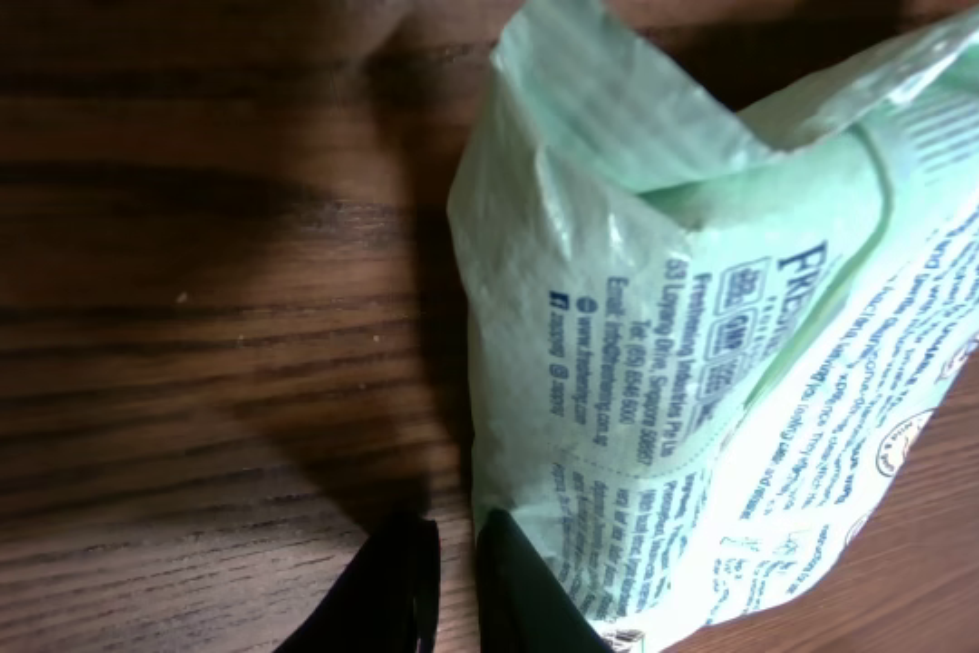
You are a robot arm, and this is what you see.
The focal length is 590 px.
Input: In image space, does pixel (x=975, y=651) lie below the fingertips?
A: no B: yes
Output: B
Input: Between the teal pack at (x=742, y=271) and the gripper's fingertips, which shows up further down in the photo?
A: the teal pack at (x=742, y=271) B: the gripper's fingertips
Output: B
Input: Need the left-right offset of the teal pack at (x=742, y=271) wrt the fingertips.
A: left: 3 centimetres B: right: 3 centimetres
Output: B
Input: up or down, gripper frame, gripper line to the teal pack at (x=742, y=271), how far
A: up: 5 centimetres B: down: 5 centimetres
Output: A
